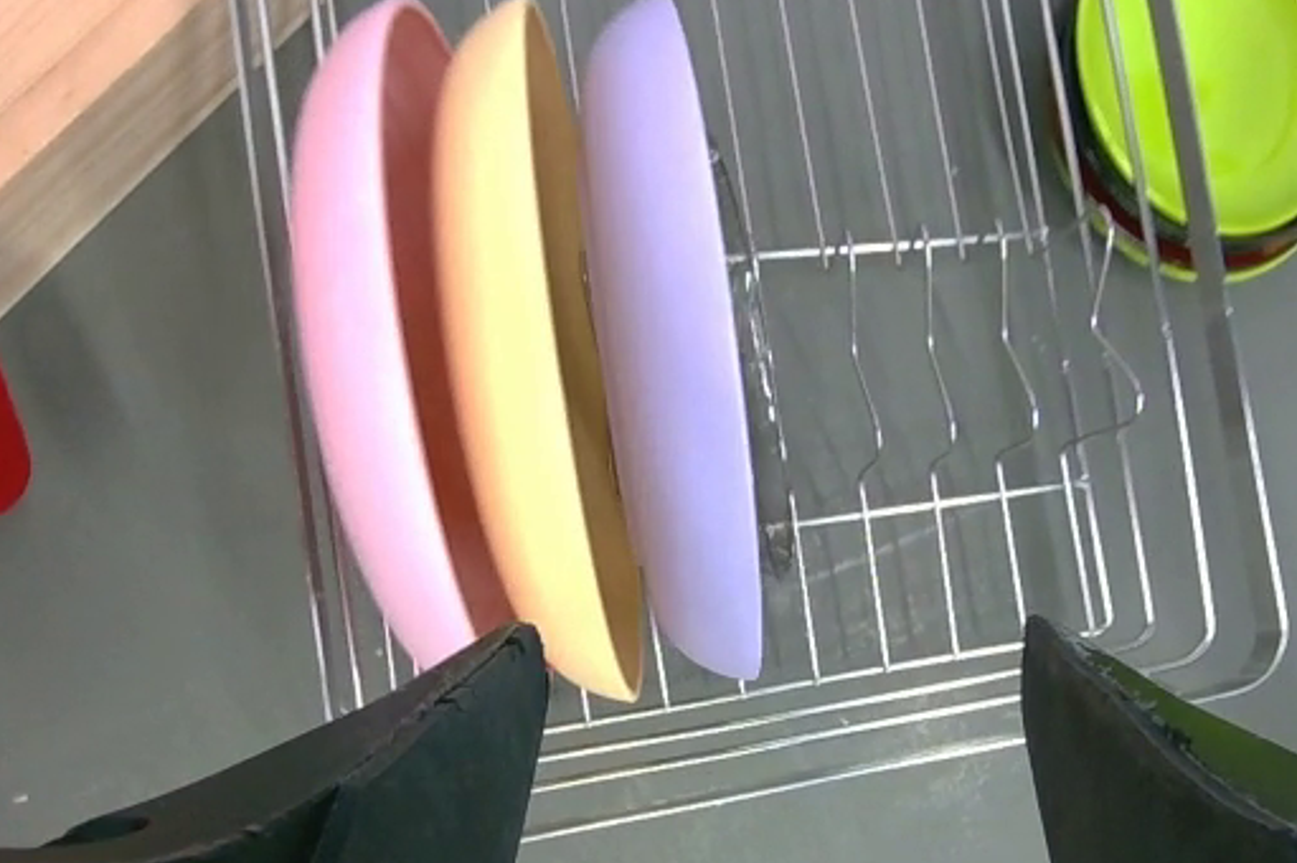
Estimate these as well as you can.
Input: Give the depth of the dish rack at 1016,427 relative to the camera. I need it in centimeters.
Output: approximately 44.2 centimeters
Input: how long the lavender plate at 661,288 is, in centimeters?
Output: approximately 16.7 centimeters
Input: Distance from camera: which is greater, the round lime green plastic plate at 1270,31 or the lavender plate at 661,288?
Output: the round lime green plastic plate
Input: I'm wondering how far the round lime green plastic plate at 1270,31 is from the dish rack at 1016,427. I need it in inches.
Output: approximately 8.6 inches
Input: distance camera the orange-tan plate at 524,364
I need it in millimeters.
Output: approximately 200 millimeters
